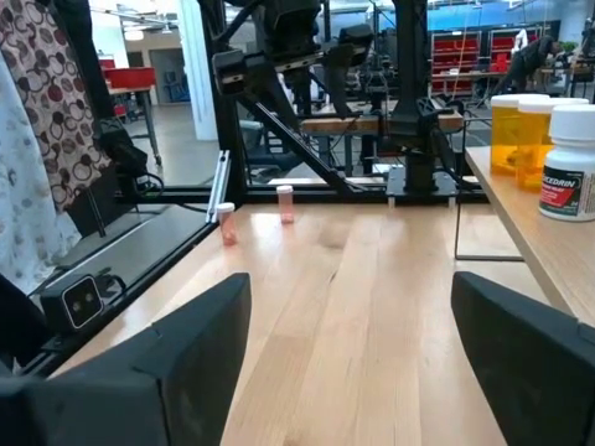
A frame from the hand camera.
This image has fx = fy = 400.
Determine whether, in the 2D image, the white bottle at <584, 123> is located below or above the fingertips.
above
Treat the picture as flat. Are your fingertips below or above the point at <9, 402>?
above
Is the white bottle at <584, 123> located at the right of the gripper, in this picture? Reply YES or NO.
YES
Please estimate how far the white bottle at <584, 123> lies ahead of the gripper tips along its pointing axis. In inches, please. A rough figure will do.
~5 in
